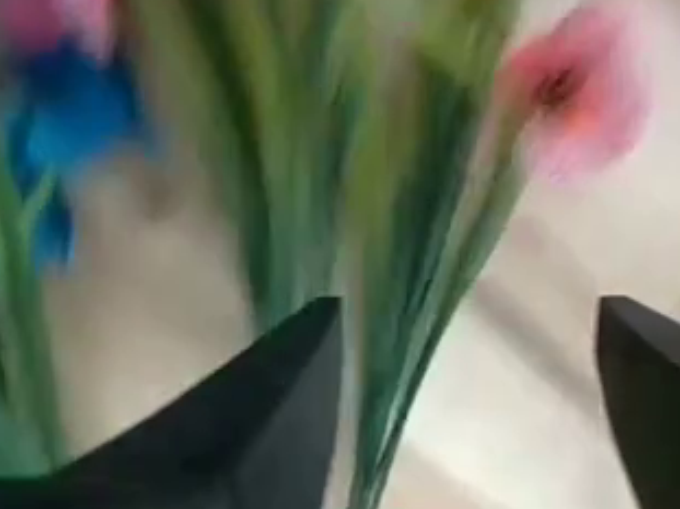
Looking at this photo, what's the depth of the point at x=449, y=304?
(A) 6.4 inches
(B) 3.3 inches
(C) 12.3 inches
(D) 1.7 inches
A
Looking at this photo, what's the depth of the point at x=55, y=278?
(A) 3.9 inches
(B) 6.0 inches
B
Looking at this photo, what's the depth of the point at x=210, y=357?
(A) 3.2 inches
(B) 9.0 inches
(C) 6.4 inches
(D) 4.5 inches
C
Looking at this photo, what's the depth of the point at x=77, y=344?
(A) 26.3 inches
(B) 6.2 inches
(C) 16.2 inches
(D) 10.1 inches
B
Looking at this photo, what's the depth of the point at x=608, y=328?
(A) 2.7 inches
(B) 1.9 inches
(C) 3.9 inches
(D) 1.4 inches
C
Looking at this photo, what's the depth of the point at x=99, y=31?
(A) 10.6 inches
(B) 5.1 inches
B
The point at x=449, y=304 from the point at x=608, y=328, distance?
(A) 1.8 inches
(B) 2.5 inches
B
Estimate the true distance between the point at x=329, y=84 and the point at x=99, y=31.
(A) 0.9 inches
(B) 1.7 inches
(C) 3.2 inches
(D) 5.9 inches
B
